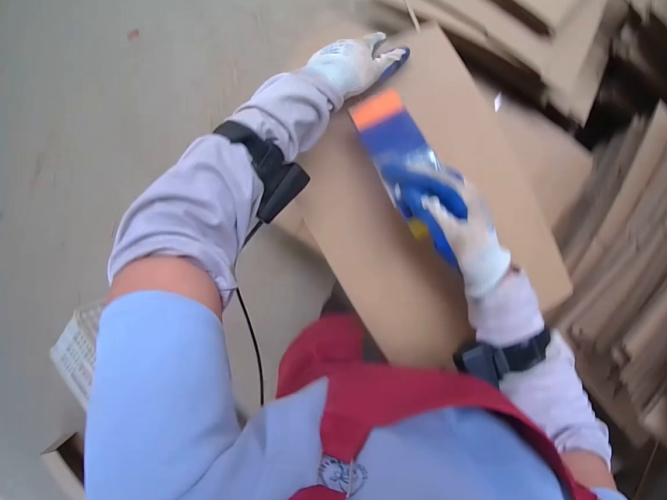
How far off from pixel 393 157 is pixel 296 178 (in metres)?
0.103

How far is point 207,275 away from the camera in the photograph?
25.3 cm

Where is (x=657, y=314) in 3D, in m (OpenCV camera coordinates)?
(0.493, 0.107, 0.379)

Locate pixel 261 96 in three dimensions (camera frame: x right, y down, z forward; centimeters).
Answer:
(-7.4, -14.6, 31.9)

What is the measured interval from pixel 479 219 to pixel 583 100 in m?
0.742

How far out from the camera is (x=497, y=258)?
1.005ft

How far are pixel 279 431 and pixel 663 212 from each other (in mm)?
799

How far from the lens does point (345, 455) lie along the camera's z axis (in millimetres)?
175

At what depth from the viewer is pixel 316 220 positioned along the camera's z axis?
0.469 m

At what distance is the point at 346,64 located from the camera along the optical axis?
0.357 metres

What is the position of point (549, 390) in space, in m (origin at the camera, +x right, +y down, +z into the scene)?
(0.208, 0.143, 0.289)

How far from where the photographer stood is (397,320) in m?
0.436

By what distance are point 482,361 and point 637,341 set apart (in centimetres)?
32.7

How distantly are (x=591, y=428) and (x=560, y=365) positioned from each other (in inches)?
3.21

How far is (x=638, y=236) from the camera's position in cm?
55.0

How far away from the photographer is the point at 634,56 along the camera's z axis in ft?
1.850

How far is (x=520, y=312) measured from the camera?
0.307 m

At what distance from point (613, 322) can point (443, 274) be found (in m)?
0.381
